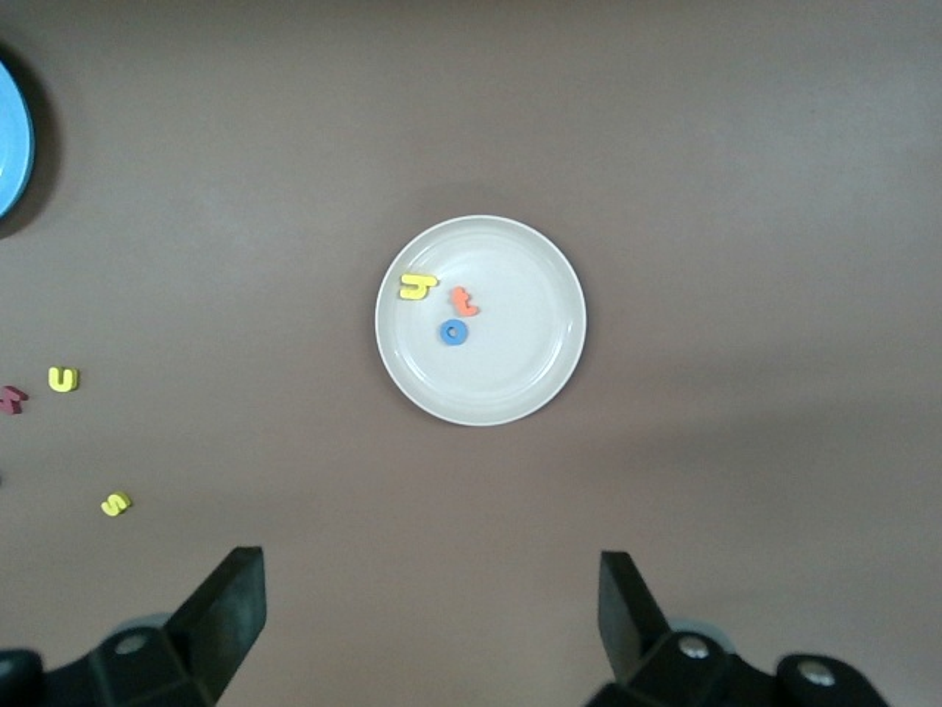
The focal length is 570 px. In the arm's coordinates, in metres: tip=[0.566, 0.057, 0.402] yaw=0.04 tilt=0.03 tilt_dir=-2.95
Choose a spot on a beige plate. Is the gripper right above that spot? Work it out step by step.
Beige plate: at (515, 370)
Where the gripper would land: (473, 367)
Offset right in the picture ≈ 0.042 m
Offset up in the picture ≈ -0.004 m
Picture right, in the arm's axes = (cos(yaw), sin(yaw)) = (cos(0.04), sin(0.04)) = (0.999, 0.040)
Picture up, in the arm's axes = (-sin(yaw), cos(yaw)) = (-0.040, 0.999)
Move = offset right × picture right + offset up × picture up = 0.042 × (0.999, 0.040) + (-0.004) × (-0.040, 0.999) = (0.042, -0.002) m
Target = tip + move = (0.566, 0.057) + (0.042, -0.002) = (0.608, 0.055) m
Length of the move = √(0.042² + (-0.002)²) = 0.042 m
Lined up (within 0.02 m)? 0.042 ≥ 0.02, so no
